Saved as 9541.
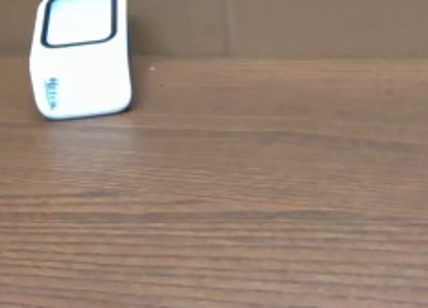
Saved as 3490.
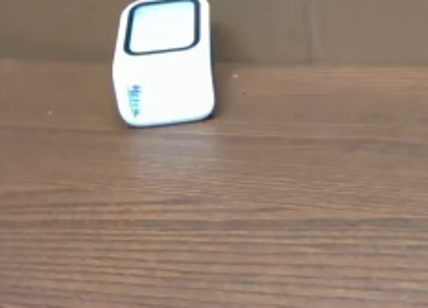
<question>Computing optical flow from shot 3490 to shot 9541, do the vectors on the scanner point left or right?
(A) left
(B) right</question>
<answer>(A) left</answer>
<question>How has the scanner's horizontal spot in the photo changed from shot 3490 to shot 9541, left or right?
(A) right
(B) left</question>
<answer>(B) left</answer>
